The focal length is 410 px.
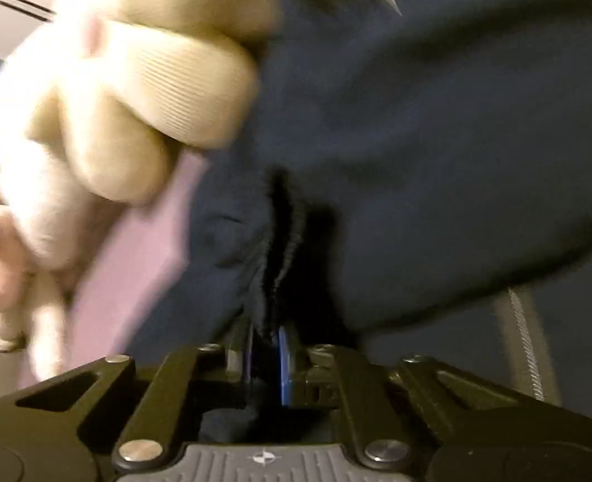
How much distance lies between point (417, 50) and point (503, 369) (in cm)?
12.9

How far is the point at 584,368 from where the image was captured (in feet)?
0.309

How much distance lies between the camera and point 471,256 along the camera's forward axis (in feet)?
0.444

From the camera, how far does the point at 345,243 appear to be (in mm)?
163

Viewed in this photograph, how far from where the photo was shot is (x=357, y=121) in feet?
0.585

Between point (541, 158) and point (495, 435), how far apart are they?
0.101 metres

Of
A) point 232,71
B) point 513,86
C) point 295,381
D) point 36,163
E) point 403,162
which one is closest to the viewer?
point 295,381

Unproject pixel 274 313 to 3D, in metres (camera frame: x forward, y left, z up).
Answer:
(0.134, 0.007, -0.024)

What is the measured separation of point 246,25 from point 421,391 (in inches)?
15.71

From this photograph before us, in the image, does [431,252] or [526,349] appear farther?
[431,252]

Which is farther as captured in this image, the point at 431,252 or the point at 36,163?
the point at 36,163

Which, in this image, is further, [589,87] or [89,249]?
[89,249]

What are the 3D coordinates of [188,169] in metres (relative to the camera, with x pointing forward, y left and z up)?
(0.503, 0.133, 0.089)

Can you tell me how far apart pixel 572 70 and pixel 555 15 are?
0.025m

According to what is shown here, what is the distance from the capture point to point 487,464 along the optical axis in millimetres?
51

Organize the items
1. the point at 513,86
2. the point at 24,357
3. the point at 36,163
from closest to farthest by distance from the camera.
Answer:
1. the point at 513,86
2. the point at 36,163
3. the point at 24,357

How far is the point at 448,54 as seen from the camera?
0.154 meters

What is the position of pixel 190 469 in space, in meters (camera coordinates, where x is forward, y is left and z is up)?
(0.053, 0.015, -0.033)

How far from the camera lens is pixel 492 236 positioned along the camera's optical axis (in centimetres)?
13.1

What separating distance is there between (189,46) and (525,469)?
42.8 cm

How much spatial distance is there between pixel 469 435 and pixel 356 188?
0.122 metres

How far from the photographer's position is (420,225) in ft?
0.492

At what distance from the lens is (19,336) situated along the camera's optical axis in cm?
102.8
